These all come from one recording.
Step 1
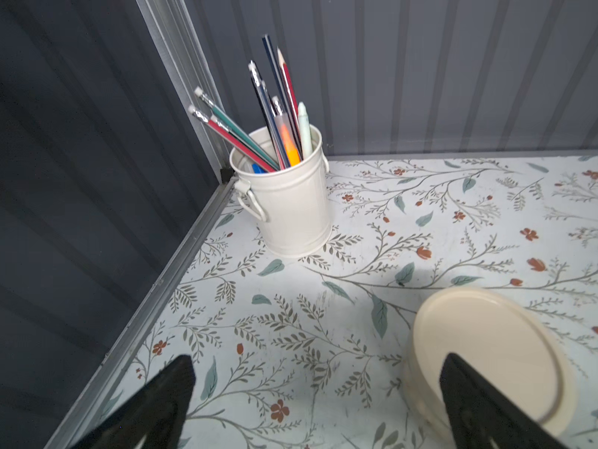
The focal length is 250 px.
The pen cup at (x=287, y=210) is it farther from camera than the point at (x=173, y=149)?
No

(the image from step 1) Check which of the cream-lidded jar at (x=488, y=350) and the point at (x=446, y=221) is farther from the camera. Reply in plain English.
Comparing how far the cream-lidded jar at (x=488, y=350) and the point at (x=446, y=221) are from the camera, the farther is the point at (x=446, y=221).

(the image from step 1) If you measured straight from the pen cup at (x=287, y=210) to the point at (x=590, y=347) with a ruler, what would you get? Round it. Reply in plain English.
The pen cup at (x=287, y=210) and the point at (x=590, y=347) are 27 cm apart.

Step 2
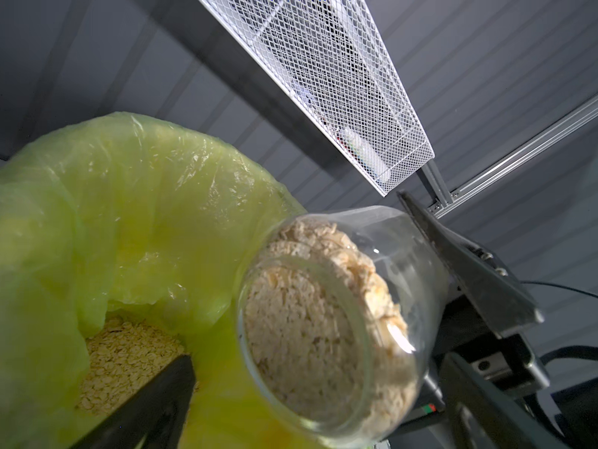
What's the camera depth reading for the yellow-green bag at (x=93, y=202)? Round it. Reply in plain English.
The distance from the camera to the yellow-green bag at (x=93, y=202) comes out to 17 cm.

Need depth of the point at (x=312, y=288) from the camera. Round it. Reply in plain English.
The point at (x=312, y=288) appears at a camera distance of 8 cm.

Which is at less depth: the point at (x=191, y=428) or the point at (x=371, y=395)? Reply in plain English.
Weighing the point at (x=191, y=428) against the point at (x=371, y=395) for camera distance, the nearer is the point at (x=371, y=395).

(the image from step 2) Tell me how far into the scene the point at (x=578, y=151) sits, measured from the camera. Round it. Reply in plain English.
The camera sees the point at (x=578, y=151) at a depth of 58 cm.

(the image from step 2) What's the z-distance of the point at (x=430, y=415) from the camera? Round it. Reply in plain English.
The distance from the camera to the point at (x=430, y=415) is 12 cm.

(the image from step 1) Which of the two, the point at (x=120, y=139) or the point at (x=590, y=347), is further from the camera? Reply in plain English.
Between the point at (x=120, y=139) and the point at (x=590, y=347), the greater distance from the camera belongs to the point at (x=120, y=139).

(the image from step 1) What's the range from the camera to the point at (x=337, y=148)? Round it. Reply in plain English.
The photo places the point at (x=337, y=148) at a depth of 46 cm.

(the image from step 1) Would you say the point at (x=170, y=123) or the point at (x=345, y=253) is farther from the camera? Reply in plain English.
Between the point at (x=170, y=123) and the point at (x=345, y=253), the more distant from the lens is the point at (x=170, y=123).

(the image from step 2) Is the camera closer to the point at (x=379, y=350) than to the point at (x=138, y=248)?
Yes

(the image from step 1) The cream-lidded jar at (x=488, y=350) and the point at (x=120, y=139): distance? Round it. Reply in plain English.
The straight-line distance between the cream-lidded jar at (x=488, y=350) and the point at (x=120, y=139) is 41 cm.

